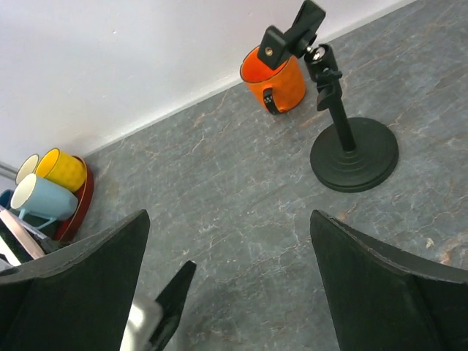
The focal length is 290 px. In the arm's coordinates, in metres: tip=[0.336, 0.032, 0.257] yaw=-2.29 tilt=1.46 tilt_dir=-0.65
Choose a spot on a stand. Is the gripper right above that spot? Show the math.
Stand: pixel (355, 153)
Spot straight below the gripper: (337, 294)
Offset right in the image ≈ 0.061 m
Offset up in the image ≈ 0.164 m
Image right, in the arm's axes = (cos(yaw), sin(yaw)) = (cos(-2.29), sin(-2.29)) = (-0.659, -0.752)
Image up, in the arm's axes = (-sin(yaw), cos(yaw)) = (0.752, -0.659)
Move = offset right × image right + offset up × image up = 0.061 × (-0.659, -0.752) + 0.164 × (0.752, -0.659) = (0.083, -0.154) m
Target = tip + move = (0.336, 0.032) + (0.083, -0.154) = (0.419, -0.122) m
Distance to move = √(0.083² + (-0.154)²) = 0.175 m
Lined up (within 0.02 m)? 0.175 ≥ 0.02, so no
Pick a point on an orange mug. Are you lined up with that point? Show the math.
Orange mug: pixel (278, 88)
Spot straight below the gripper: (337, 294)
Offset right in the image ≈ -0.013 m
Offset up in the image ≈ 0.285 m
Image right, in the arm's axes = (cos(yaw), sin(yaw)) = (cos(-2.29), sin(-2.29)) = (-0.659, -0.752)
Image up, in the arm's axes = (-sin(yaw), cos(yaw)) = (0.752, -0.659)
Move = offset right × image right + offset up × image up = -0.013 × (-0.659, -0.752) + 0.285 × (0.752, -0.659) = (0.223, -0.178) m
Target = tip + move = (0.336, 0.032) + (0.223, -0.178) = (0.559, -0.146) m
Distance to move = √(0.223² + (-0.178)²) = 0.285 m
Lined up (within 0.02 m)? 0.285 ≥ 0.02, so no
